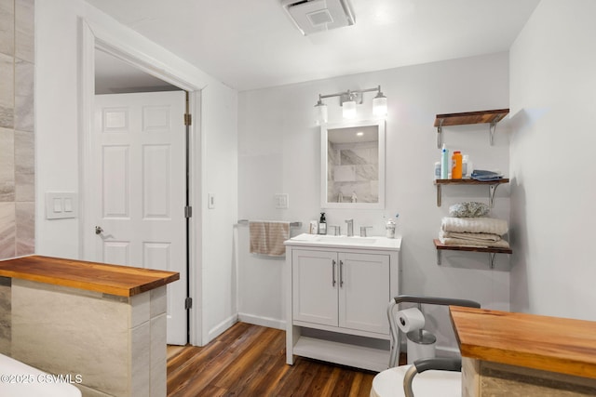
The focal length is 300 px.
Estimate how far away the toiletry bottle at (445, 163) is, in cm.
200.8
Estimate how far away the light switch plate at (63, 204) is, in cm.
139.5
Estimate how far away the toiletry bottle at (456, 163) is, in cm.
195.5
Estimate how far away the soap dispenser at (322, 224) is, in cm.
244.9
